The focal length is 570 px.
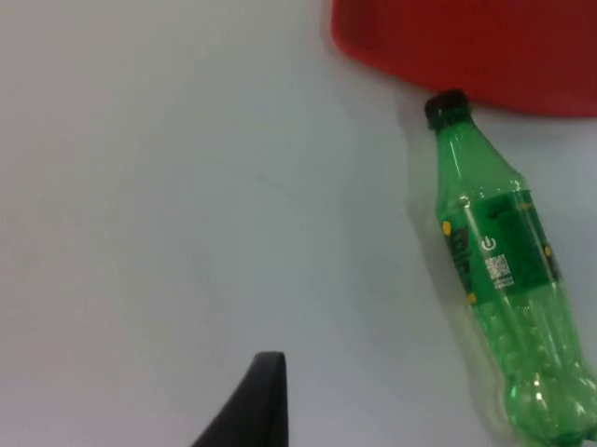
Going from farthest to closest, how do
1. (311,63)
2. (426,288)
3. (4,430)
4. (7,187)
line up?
(311,63) → (426,288) → (7,187) → (4,430)

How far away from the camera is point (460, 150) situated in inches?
15.20

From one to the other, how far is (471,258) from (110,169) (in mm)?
237

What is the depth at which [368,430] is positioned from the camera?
358 millimetres

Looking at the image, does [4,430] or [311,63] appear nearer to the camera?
[4,430]

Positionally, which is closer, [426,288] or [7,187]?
[7,187]

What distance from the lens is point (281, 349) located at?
36.1 centimetres

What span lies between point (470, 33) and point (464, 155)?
0.432 feet

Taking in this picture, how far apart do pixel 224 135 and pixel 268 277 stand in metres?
0.103

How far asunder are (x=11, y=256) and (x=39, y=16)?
0.554ft

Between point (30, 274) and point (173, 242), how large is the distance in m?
0.084

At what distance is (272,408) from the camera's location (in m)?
0.091

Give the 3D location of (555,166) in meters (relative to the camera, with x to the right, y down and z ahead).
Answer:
(0.194, -0.052, 0.442)

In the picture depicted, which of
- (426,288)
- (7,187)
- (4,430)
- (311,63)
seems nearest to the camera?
(4,430)

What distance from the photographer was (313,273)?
379 millimetres

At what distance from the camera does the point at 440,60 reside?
0.439m

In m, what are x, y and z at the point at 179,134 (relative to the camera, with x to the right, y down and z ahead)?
(-0.083, -0.067, 0.387)

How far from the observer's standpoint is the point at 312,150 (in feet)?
1.326

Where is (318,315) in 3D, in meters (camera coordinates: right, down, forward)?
(0.011, 0.053, 0.371)

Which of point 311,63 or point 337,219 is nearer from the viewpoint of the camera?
point 337,219

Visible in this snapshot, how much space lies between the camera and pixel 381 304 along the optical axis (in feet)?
1.256

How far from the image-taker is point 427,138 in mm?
427

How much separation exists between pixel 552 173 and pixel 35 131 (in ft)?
1.207
